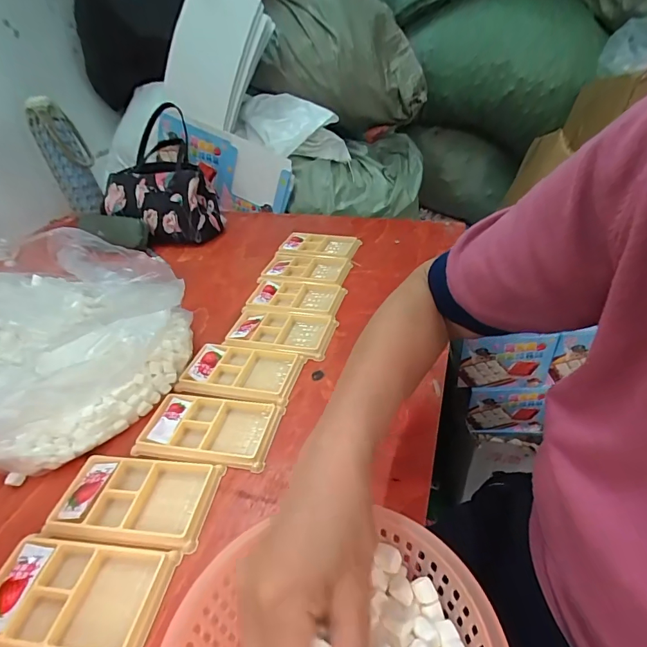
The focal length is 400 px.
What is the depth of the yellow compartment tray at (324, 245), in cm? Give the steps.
Endpoints: (283, 242), (358, 249)
Actual size ≈ 13.4 cm
Apparent size = √((358 − 283)² + (249 − 242)²) = 75 px
Depth = focal length × actual size ÷ apparent size = 400 × 13.4 ÷ 75 = 71.5 cm
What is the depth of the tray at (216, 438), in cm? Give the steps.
Endpoints: (146, 424), (272, 442)
Actual size ≈ 13.1 cm
Apparent size = √((272 − 146)² + (442 − 424)²) = 127 px
Depth = focal length × actual size ÷ apparent size = 400 × 13.1 ÷ 127 = 41.3 cm
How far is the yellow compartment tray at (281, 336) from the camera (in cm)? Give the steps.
Endpoints: (236, 321), (330, 340)
Actual size ≈ 12.8 cm
Apparent size = √((330 − 236)² + (340 − 321)²) = 96 px
Depth = focal length × actual size ÷ apparent size = 400 × 12.8 ÷ 96 = 53.3 cm
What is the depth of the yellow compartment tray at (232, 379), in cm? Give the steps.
Endpoints: (188, 365), (296, 379)
Actual size ≈ 12.9 cm
Apparent size = √((296 − 188)² + (379 − 365)²) = 109 px
Depth = focal length × actual size ÷ apparent size = 400 × 12.9 ÷ 109 = 47.3 cm
